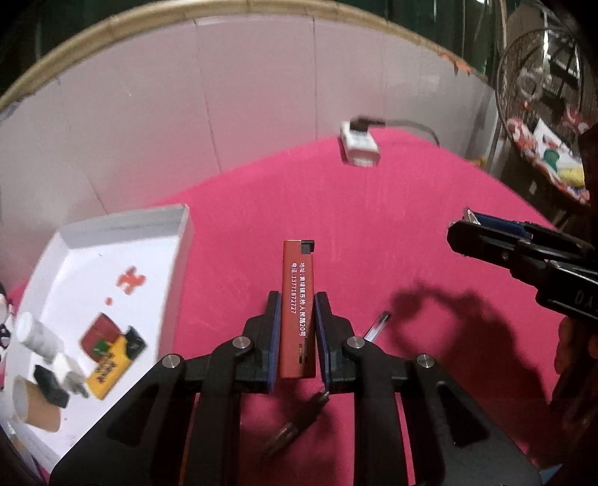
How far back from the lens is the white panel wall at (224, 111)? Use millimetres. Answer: That's 280 mm.
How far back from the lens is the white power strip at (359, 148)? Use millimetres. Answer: That's 325 mm.
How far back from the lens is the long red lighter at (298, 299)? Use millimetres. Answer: That's 116 mm.
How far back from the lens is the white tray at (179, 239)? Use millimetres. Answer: That's 189 mm.
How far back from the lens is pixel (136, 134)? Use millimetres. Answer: That's 222 mm.
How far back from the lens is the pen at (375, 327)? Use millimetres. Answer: That's 165 mm.
